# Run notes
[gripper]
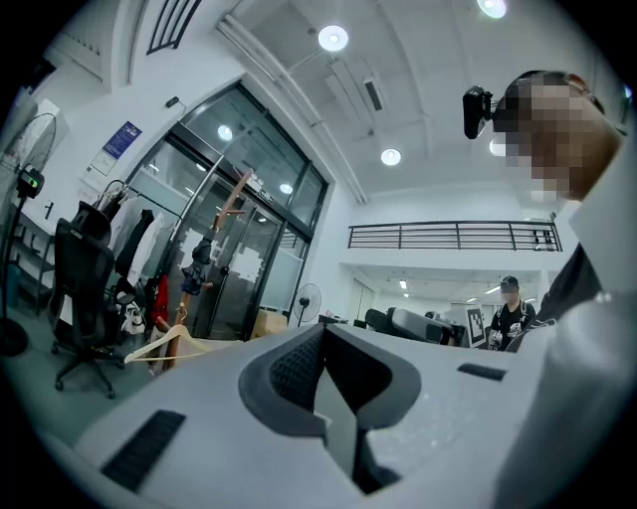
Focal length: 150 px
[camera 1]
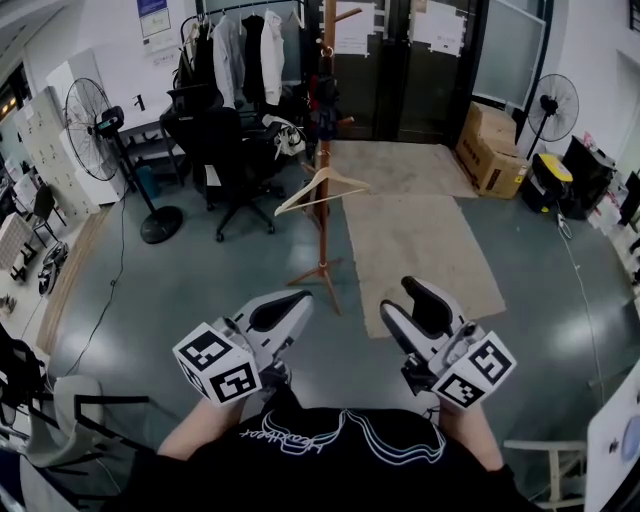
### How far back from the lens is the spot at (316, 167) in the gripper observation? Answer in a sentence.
Seen from the camera, the spot at (316, 167) in the gripper observation lies at a depth of 3.77 metres.

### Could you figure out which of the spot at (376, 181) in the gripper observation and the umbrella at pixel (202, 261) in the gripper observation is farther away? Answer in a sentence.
Between the umbrella at pixel (202, 261) in the gripper observation and the spot at (376, 181) in the gripper observation, the one that lies farther from the camera is the spot at (376, 181) in the gripper observation.

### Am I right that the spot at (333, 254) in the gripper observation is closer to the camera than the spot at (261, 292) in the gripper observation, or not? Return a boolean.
false

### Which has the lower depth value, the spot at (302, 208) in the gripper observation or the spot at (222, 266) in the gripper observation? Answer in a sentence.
For the spot at (302, 208) in the gripper observation versus the spot at (222, 266) in the gripper observation, closer to the camera is the spot at (222, 266) in the gripper observation.

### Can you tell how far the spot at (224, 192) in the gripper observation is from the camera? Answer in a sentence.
From the lens, the spot at (224, 192) in the gripper observation is about 2.01 metres away.

